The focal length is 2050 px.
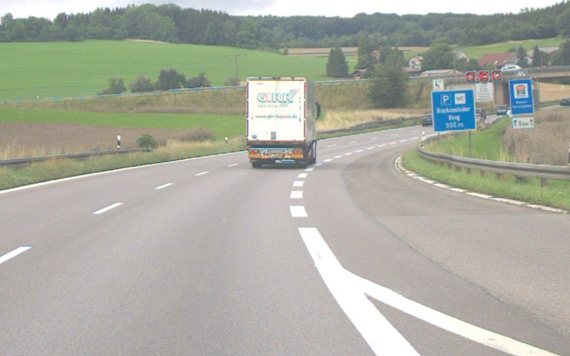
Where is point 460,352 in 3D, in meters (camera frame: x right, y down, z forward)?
(1.25, 1.24, 14.74)

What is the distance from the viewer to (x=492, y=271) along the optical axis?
2333 centimetres

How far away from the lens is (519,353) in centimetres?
1467

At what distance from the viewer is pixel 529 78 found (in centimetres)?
5268

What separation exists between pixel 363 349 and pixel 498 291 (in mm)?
5650

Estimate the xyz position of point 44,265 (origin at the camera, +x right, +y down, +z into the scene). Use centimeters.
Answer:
(-278, 100, 2361)

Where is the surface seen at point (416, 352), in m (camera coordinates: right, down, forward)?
(0.93, 1.23, 14.67)

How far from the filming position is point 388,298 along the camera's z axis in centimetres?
1922

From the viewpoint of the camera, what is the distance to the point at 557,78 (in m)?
52.8

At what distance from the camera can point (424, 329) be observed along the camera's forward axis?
16.4 metres

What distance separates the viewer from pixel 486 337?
15.7m

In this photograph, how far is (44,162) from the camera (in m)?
63.9

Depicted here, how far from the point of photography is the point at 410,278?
22.0 m
